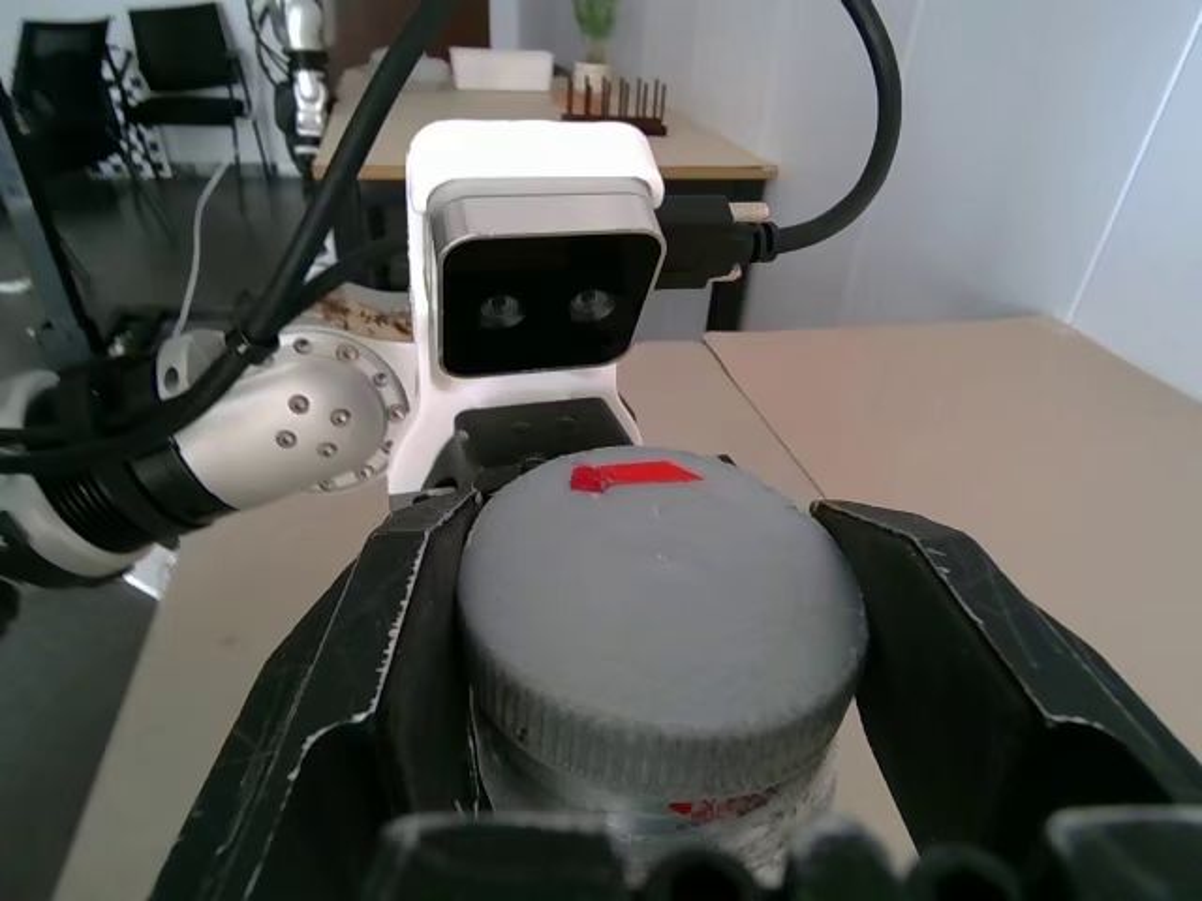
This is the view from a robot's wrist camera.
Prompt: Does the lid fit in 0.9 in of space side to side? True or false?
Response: false

